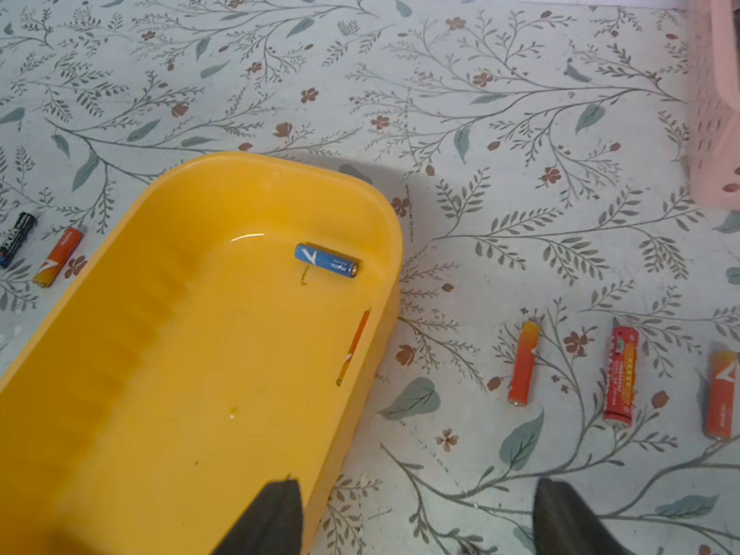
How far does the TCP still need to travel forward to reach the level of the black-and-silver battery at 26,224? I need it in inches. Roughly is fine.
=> 10 inches.
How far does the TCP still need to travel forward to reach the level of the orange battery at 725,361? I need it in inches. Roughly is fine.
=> 5 inches.
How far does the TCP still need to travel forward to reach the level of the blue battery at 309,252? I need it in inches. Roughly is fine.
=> 8 inches.
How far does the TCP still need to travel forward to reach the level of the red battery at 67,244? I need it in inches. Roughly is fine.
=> 9 inches.
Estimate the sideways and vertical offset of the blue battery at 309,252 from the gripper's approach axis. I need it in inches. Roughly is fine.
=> Left: 3 inches; down: 2 inches.
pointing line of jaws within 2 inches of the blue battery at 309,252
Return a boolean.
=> False
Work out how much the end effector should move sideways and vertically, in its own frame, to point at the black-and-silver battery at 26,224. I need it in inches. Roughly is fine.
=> Left: 12 inches; down: 2 inches.
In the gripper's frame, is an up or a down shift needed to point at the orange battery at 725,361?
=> Down.
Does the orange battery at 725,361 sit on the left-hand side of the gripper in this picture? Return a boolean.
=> False
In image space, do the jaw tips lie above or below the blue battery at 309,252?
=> Below.
